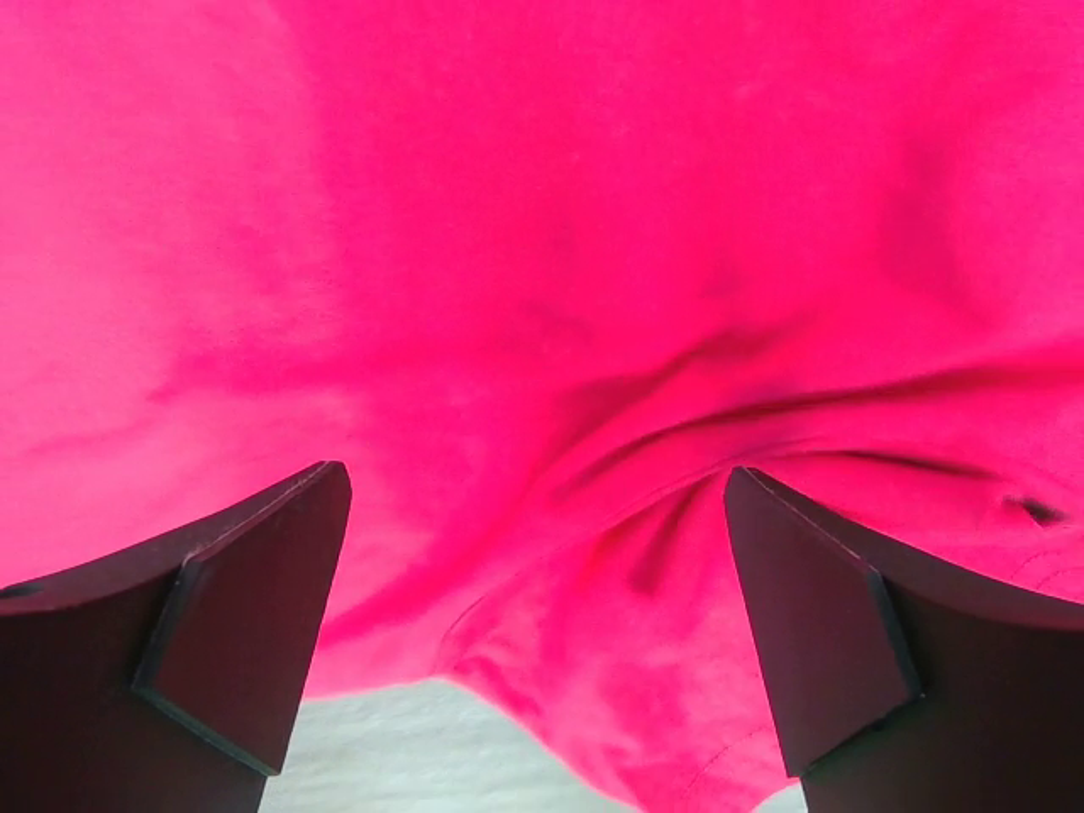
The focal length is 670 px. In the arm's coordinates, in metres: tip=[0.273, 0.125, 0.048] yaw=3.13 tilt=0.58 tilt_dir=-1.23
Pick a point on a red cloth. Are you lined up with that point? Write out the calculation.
Red cloth: at (547, 263)
Going straight down, the gripper lands at: (565, 427)
Error right in the picture ≈ -0.006 m
Error up in the picture ≈ 0.045 m
Picture right, in the arm's axes = (cos(yaw), sin(yaw)) = (cos(3.13), sin(3.13)) = (-1.000, 0.012)
Picture up, in the arm's axes = (-sin(yaw), cos(yaw)) = (-0.012, -1.000)
Move = error right × picture right + error up × picture up = -0.006 × (-1.000, 0.012) + 0.045 × (-0.012, -1.000) = (0.005, -0.045) m
Target = tip + move = (0.273, 0.125) + (0.005, -0.045) = (0.278, 0.080) m
Length of the move = √(0.005² + (-0.045)²) = 0.045 m
Lined up (within 0.02 m)? 0.045 ≥ 0.02, so no
